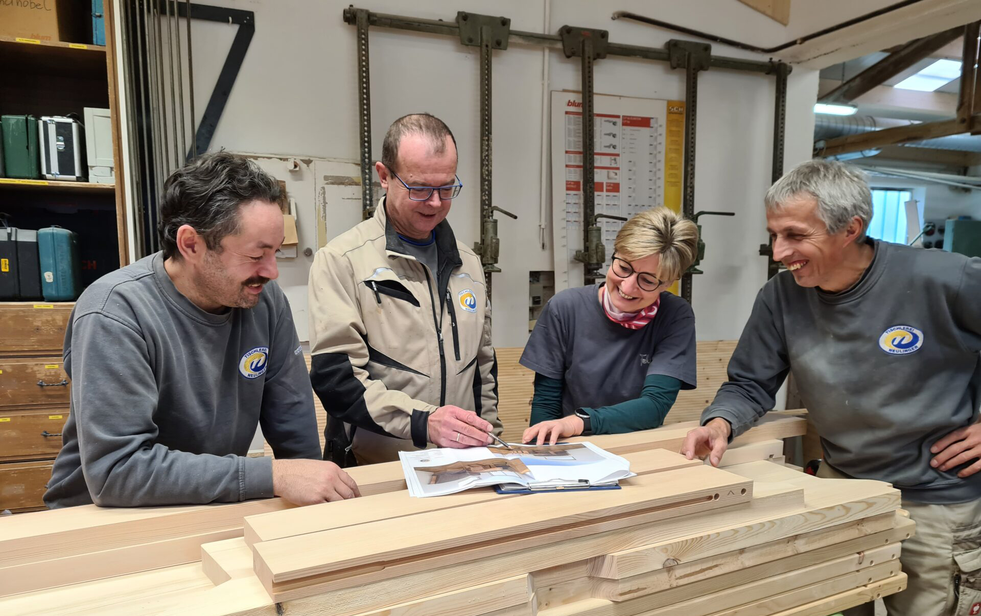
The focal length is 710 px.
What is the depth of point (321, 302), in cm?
148.8
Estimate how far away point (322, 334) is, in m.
1.463
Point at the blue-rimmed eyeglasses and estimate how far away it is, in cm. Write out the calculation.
Pixel: (429, 189)
Edges: (395, 179), (459, 191)
Size in pixels = √((459 − 395)² + (191 − 179)²) = 65 px
Actual size ≈ 14.1 cm
Distance = focal length × actual size / size in pixels = 710 × 14.1 / 65 = 154.0 cm
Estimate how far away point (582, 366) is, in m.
1.726
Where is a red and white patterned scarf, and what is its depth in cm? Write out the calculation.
Pixel: (628, 316)
Edges: (600, 304), (653, 318)
Size in pixels = √((653 − 600)² + (318 − 304)²) = 55 px
Actual size ≈ 13.5 cm
Distance = focal length × actual size / size in pixels = 710 × 13.5 / 55 = 174.3 cm
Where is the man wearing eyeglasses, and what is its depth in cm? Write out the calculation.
Pixel: (403, 314)
Edges: (397, 458), (415, 114)
Size in pixels = √((415 − 397)² + (458 − 114)²) = 344 px
Actual size ≈ 75.5 cm
Distance = focal length × actual size / size in pixels = 710 × 75.5 / 344 = 155.8 cm
